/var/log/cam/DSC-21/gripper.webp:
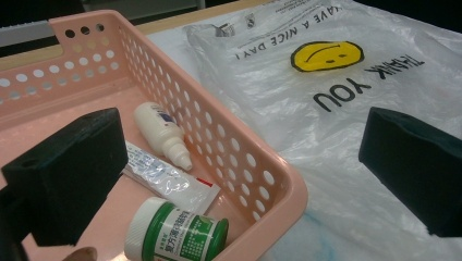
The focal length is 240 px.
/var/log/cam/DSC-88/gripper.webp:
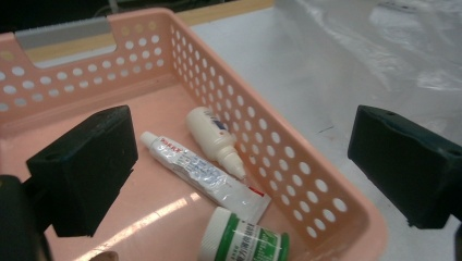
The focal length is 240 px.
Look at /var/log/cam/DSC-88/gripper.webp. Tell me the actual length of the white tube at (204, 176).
~5 inches
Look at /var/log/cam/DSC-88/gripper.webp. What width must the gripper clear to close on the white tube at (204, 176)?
~1 inch
